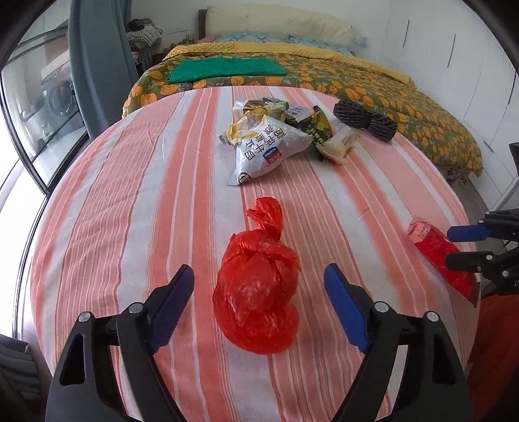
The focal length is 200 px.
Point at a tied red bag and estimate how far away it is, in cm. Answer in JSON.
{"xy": [256, 291], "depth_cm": 9.4}
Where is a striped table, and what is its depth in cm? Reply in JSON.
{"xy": [136, 207], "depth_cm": 17.0}
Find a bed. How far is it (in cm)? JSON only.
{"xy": [373, 87], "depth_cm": 55.1}
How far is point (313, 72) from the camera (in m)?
0.514
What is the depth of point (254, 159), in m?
0.179
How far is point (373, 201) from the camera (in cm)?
19.3
